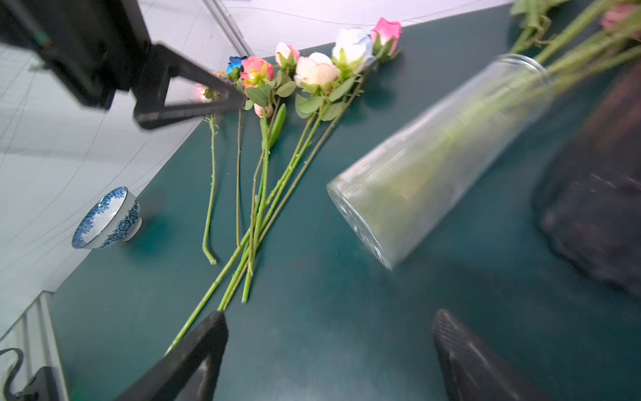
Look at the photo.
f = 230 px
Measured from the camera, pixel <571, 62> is 0.22 metres away.
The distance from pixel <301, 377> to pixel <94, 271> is 0.50 metres.
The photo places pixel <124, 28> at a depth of 0.15 metres.
